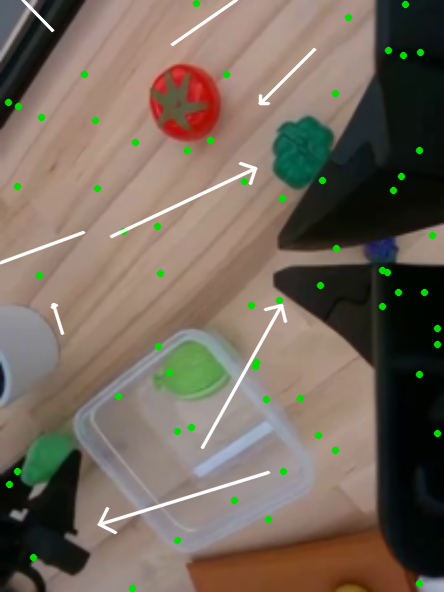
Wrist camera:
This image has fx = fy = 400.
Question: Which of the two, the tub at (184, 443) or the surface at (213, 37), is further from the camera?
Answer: The tub at (184, 443)

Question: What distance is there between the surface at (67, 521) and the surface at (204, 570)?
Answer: 16.5cm

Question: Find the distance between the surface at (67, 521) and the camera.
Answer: 38.1cm

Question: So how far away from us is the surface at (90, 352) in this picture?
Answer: 42.7cm

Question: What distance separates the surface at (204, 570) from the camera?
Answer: 43.4cm

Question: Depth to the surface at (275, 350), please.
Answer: 37.1cm

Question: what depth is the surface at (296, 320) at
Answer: 36.0cm

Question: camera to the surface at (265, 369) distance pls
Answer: 37.7cm

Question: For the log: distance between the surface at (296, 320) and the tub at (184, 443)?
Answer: 18.0cm

